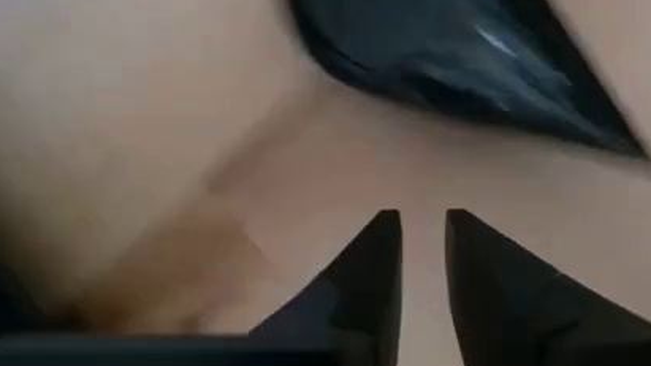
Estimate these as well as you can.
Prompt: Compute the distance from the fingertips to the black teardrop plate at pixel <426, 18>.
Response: About 49 millimeters straight-line.

